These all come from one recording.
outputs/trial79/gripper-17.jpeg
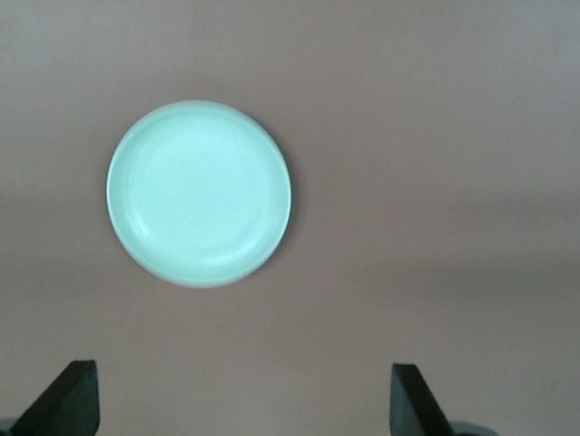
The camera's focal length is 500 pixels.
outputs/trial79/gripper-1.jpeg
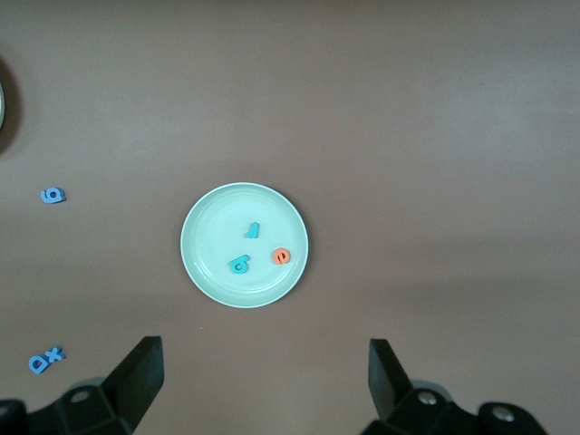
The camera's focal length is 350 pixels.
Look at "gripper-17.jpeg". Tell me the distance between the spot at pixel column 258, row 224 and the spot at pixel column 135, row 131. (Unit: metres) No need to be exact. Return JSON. {"estimate_m": 0.16}
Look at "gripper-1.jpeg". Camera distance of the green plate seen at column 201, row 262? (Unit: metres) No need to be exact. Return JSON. {"estimate_m": 0.56}
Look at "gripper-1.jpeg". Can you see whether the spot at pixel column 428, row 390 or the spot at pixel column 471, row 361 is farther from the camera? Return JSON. {"estimate": "spot at pixel column 471, row 361"}
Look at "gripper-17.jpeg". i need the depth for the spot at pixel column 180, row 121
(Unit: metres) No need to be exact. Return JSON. {"estimate_m": 0.53}
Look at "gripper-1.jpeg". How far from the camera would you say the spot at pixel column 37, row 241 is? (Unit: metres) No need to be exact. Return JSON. {"estimate_m": 0.58}
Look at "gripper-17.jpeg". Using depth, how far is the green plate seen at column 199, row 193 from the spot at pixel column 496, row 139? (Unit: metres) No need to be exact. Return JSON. {"estimate_m": 0.33}
